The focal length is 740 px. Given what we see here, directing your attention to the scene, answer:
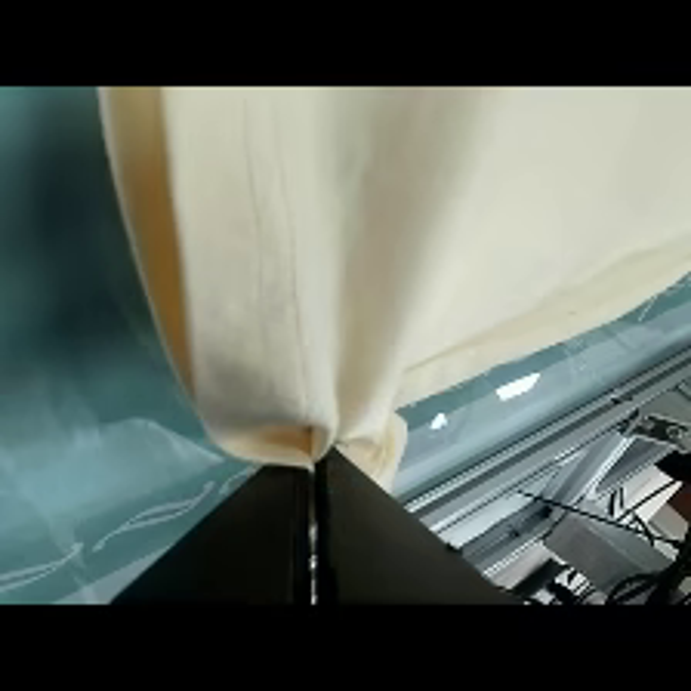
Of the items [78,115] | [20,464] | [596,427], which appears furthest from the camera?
[596,427]

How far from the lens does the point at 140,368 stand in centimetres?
14.4

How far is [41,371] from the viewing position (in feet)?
0.428

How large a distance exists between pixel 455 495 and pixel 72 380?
0.218 meters

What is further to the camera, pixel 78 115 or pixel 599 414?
pixel 599 414

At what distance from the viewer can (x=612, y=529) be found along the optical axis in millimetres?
465

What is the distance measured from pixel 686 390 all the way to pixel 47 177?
1.255 feet

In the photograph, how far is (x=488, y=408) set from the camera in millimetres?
299

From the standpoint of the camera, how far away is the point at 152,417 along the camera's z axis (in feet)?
0.515

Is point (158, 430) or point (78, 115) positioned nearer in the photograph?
point (78, 115)

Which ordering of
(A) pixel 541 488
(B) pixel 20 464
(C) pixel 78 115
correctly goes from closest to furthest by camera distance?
(C) pixel 78 115
(B) pixel 20 464
(A) pixel 541 488

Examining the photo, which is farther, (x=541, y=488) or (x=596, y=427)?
(x=541, y=488)

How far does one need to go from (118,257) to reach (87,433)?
0.043 metres

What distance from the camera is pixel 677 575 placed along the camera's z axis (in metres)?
0.415

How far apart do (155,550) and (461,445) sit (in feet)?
0.498

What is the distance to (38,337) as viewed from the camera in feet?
0.410

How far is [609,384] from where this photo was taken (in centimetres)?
37.3

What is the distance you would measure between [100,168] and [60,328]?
0.031 metres

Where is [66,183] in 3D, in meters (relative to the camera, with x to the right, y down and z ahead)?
(-0.037, -0.025, 0.108)

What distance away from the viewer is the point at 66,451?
0.148 m

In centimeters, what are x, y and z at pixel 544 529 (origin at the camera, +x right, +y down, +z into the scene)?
(14.9, 11.5, 49.5)

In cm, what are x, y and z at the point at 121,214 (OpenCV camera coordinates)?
(-3.2, -2.3, 11.7)
